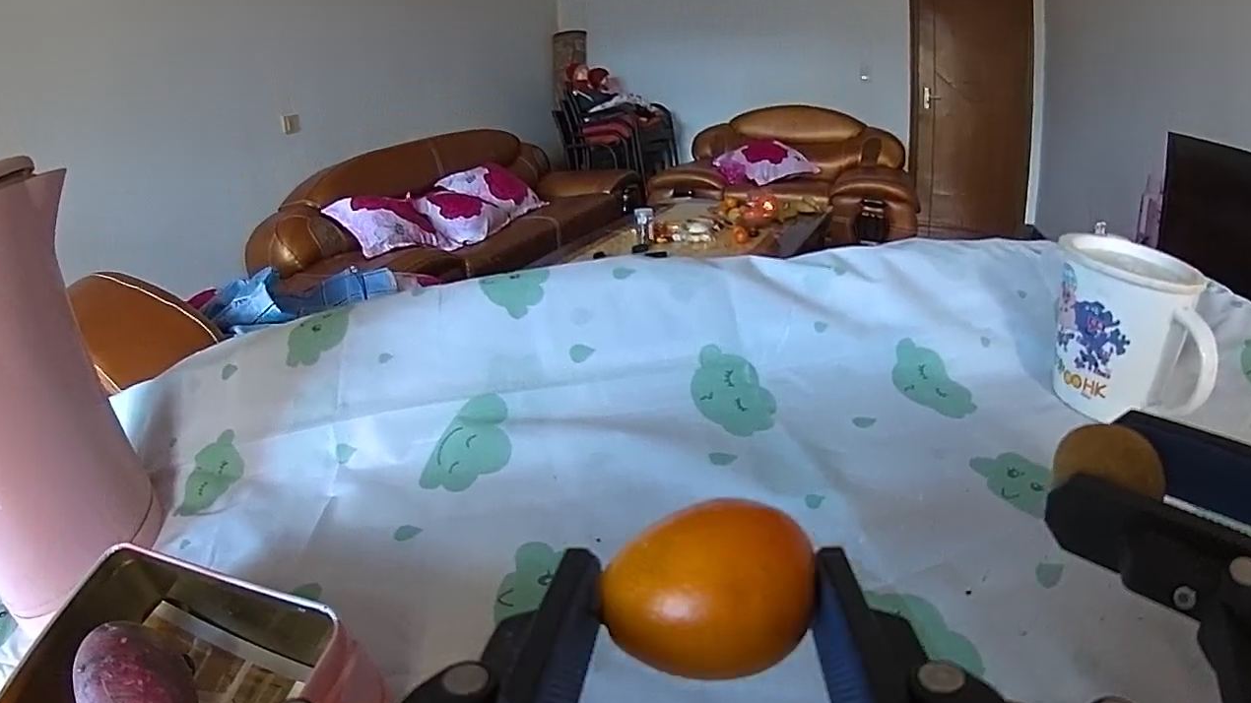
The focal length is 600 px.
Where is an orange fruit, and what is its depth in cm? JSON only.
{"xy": [711, 593], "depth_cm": 9.5}
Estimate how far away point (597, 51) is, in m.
3.886
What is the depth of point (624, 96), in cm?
367.0
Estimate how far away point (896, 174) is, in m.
3.214
